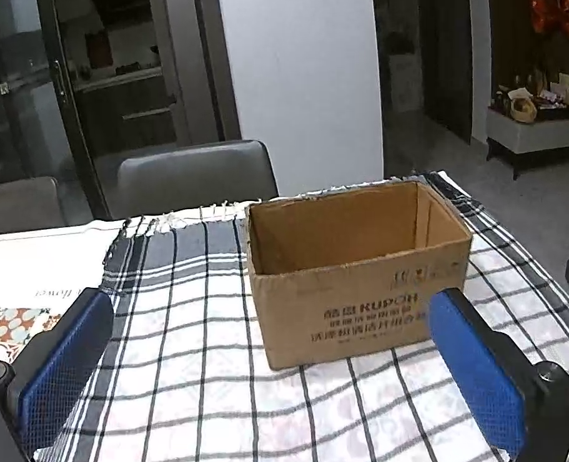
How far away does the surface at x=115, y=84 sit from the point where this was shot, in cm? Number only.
307.8
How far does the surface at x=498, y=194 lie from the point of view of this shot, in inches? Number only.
80.8
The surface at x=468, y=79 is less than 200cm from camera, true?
No.
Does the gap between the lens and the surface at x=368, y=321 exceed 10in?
Yes.
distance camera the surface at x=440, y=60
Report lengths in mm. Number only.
2899
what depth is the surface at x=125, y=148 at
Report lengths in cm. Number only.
336.1
